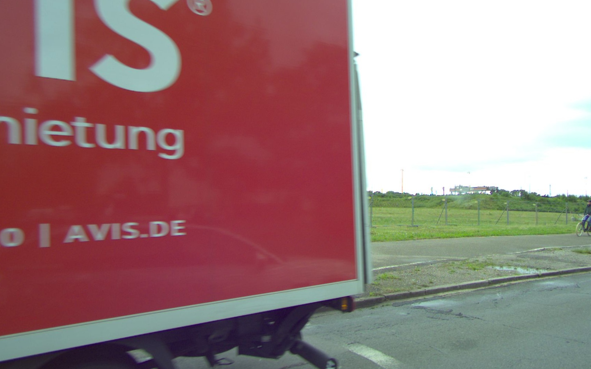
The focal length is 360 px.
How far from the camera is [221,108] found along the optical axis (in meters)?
2.09

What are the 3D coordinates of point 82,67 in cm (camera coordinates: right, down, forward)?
(-103, -55, 173)

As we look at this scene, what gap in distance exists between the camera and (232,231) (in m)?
2.07

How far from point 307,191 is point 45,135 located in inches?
57.3

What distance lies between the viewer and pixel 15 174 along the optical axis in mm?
1573

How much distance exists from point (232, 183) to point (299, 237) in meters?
0.55

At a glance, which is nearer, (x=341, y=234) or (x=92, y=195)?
(x=92, y=195)

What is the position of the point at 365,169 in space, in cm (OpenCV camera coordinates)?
(50, -11, 262)

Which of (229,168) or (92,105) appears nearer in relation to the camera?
(92,105)

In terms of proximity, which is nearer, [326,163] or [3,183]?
[3,183]

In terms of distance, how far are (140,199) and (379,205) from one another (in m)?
1.65

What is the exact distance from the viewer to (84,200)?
170 centimetres

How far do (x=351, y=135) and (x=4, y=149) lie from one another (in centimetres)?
198

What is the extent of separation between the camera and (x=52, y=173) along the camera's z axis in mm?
1649

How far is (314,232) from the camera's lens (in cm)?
236

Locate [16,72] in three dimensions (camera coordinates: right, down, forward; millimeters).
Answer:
(-1256, -487, 1595)

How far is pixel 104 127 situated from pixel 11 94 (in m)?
0.39

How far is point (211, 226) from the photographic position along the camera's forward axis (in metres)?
2.02

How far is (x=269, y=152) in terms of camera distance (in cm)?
223

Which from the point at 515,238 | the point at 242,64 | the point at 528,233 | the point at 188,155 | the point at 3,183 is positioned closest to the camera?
the point at 3,183

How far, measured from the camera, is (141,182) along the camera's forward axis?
6.04ft

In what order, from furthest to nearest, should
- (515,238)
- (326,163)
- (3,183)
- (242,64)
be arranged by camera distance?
(515,238) > (326,163) > (242,64) > (3,183)

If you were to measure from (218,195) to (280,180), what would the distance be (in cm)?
42
